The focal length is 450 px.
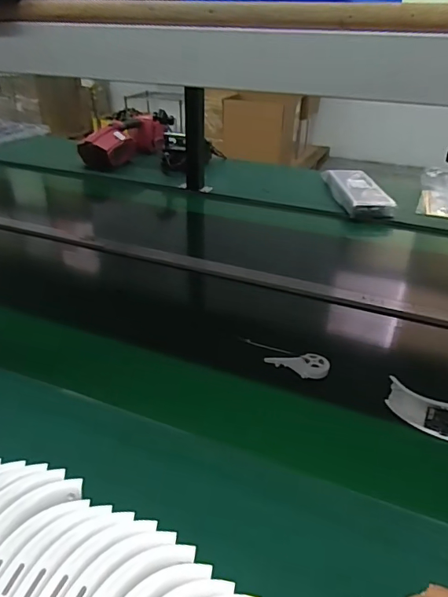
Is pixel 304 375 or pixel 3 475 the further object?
pixel 304 375

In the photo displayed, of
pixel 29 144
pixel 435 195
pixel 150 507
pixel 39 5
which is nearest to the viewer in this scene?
pixel 39 5

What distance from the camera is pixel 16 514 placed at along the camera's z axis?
0.422 m

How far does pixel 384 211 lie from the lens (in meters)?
1.147

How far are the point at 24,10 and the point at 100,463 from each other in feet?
1.676

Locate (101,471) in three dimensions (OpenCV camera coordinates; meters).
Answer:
(-0.161, 0.229, 0.600)

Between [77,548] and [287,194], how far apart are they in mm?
1146

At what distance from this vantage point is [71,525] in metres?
0.416

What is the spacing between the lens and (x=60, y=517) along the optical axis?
422 millimetres

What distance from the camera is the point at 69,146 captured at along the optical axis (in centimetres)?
191.9

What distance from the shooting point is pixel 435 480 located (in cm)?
66.8

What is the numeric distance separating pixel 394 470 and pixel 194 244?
37.05 inches

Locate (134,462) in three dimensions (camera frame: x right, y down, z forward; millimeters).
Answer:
(-121, 222, 617)

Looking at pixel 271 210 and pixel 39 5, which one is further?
pixel 271 210

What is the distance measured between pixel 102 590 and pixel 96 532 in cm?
5.3

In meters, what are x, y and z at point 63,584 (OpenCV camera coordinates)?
(-0.130, 0.232, 0.369)

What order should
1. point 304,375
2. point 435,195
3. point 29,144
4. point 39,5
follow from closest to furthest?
point 39,5
point 304,375
point 435,195
point 29,144

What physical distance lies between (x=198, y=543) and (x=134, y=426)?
25.7 cm

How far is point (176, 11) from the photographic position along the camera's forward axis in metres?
0.329

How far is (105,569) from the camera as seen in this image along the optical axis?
38.0 centimetres

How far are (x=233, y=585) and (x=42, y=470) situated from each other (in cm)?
22.3

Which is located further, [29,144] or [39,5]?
[29,144]

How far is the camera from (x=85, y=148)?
1430mm
